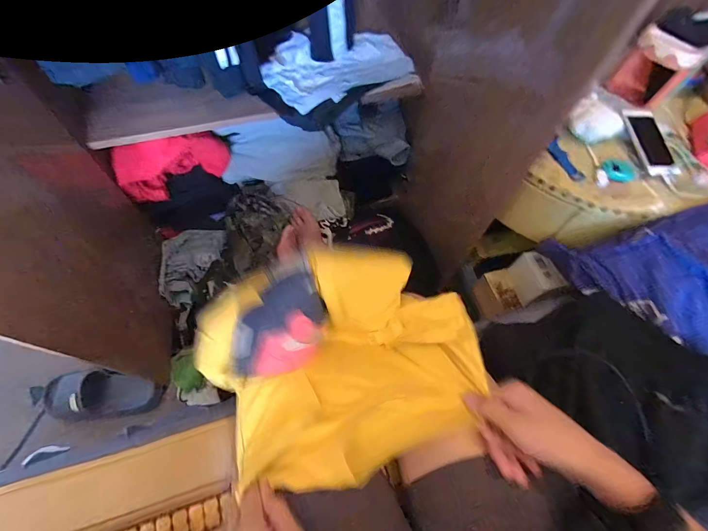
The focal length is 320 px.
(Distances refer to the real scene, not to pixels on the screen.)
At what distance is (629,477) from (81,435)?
38.77 inches

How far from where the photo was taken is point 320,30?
2.098 feet

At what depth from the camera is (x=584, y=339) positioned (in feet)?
1.434

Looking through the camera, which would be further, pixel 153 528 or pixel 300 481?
pixel 153 528

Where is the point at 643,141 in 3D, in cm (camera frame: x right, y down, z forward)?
(53.9, -23.0, 60.0)

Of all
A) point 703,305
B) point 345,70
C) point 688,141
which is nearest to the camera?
point 703,305

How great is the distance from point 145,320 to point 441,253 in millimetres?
863

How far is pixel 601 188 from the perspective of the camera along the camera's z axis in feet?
1.869

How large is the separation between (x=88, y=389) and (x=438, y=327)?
0.945 meters

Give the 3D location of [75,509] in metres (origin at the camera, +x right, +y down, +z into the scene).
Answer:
(-0.336, 0.294, 0.389)

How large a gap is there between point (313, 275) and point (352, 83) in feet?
1.941

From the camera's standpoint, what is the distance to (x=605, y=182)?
571mm

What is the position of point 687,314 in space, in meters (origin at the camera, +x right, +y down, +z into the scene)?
(0.497, 0.073, 0.480)

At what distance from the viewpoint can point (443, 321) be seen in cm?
43.8

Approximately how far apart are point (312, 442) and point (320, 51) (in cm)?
71.4

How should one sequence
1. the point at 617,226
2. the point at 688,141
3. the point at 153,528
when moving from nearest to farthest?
1. the point at 153,528
2. the point at 617,226
3. the point at 688,141

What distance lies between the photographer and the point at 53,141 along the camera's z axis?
2.042 ft

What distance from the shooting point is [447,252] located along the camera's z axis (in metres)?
0.938

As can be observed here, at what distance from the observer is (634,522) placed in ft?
0.954

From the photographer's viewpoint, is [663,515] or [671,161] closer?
[663,515]

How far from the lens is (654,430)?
395 millimetres

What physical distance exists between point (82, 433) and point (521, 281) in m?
1.067

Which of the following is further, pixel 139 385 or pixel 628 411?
pixel 139 385
